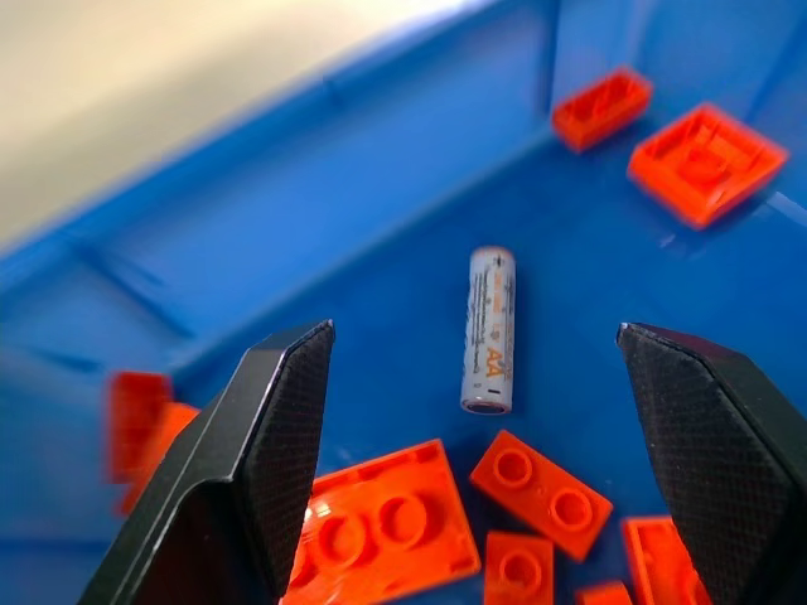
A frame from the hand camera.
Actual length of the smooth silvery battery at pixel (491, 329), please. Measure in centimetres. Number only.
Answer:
5.2
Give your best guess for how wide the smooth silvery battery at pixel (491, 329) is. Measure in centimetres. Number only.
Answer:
1.4
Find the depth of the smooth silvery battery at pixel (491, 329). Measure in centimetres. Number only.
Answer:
14.5
